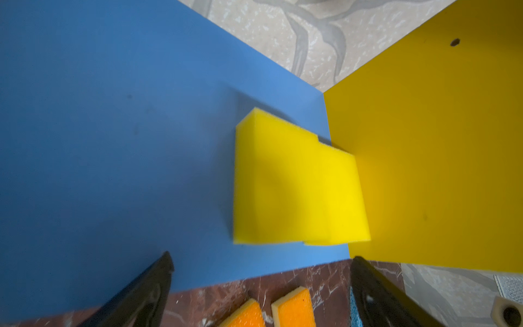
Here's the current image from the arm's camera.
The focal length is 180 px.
Projected onto the approach axis, the distance from the fingertips to the blue board @ <112, 141> comes to 1.4 inches.
Pointing the fingers straight at the blue board @ <112, 141> calls for a shift of 3.2 inches to the left and 2.1 inches up.
